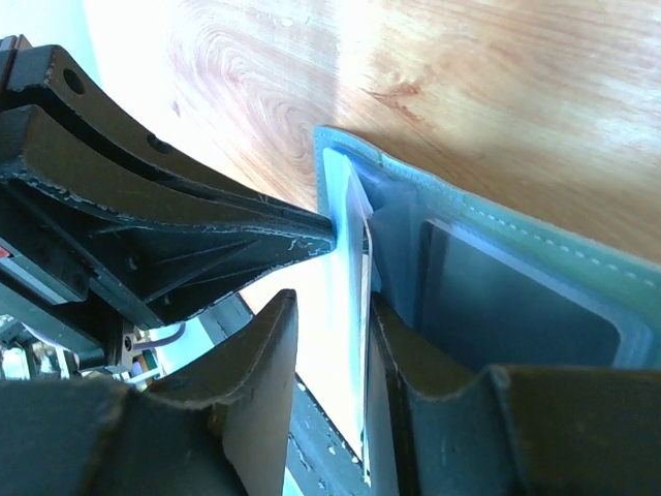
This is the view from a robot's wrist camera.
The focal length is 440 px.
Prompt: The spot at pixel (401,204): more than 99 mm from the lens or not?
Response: yes

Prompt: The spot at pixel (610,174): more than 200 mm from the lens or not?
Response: no

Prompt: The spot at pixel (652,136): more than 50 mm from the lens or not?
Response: yes

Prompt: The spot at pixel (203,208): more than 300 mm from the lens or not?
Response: no

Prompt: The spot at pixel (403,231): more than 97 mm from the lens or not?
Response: yes

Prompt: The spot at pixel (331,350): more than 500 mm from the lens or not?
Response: no

